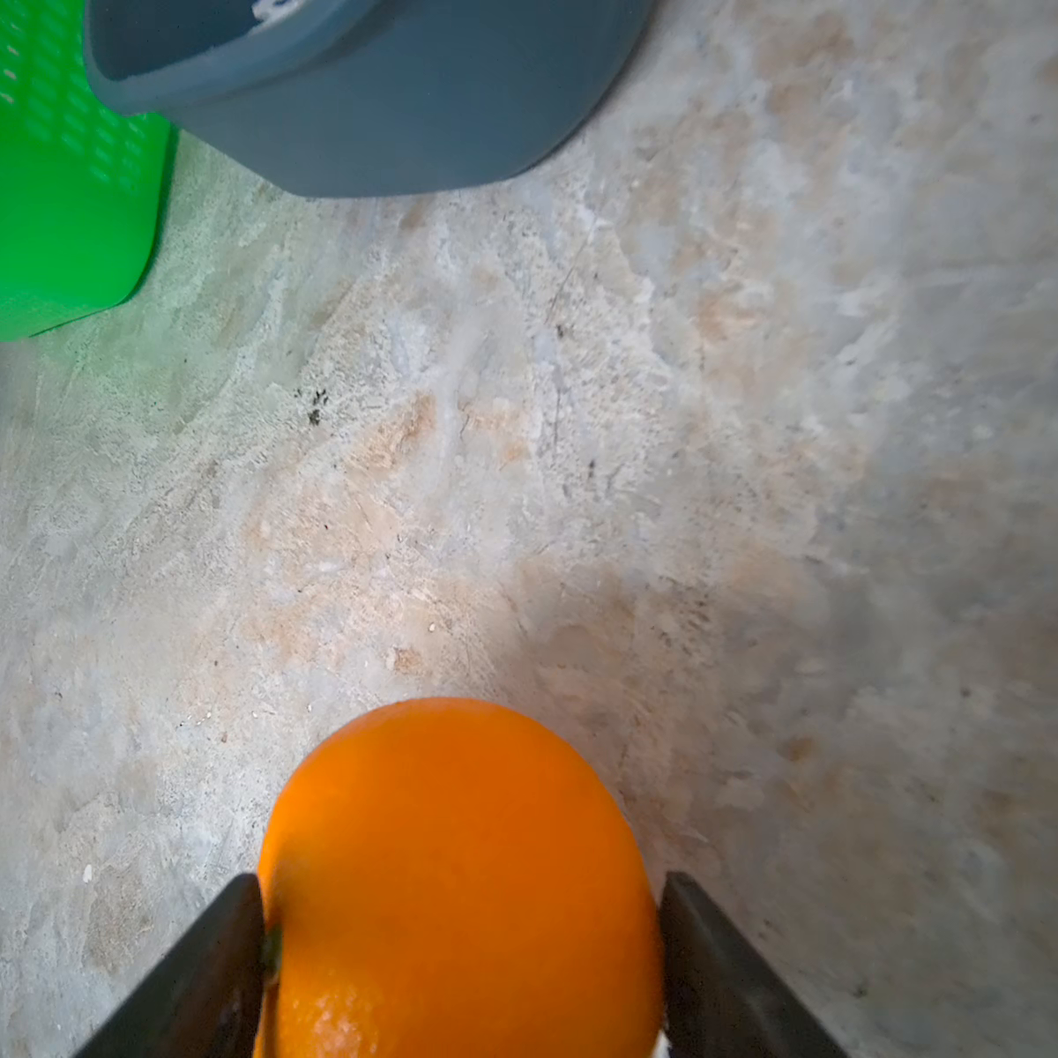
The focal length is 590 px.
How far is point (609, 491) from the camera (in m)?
0.132
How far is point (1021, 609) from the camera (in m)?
0.090
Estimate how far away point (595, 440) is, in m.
0.135
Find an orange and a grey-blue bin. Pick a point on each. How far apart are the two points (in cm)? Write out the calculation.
Orange: pixel (458, 901), depth ≈ 7.6 cm
Grey-blue bin: pixel (370, 97), depth ≈ 12.3 cm
Offset in the image plane ≈ 13.1 cm
Depth offset = 12.3 − 7.6 = 4.7 cm
Straight-line distance = √(offset in the image plane² + depth offset²) = √(13.1² + 4.7²) = 13.9 cm
